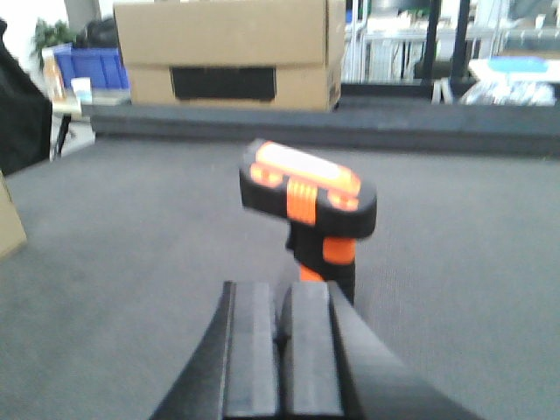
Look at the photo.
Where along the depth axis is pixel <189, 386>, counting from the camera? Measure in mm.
Looks like 77 mm.
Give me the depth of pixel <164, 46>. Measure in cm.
Roughly 97.2 cm from the viewpoint.
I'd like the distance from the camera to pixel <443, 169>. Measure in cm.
Looks like 79.1 cm.
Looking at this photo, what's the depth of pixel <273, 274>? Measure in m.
0.507 m from the camera.
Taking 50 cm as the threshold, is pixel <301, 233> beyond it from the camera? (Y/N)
N
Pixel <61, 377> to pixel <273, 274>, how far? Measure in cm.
Around 23.2 cm, point to point.
